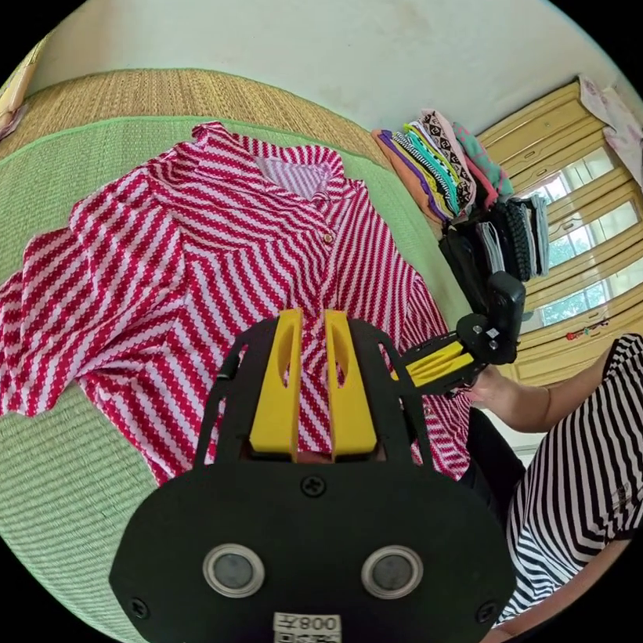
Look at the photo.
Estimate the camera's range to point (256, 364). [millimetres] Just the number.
87

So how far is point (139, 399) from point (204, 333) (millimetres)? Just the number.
73

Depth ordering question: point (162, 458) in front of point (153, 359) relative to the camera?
yes

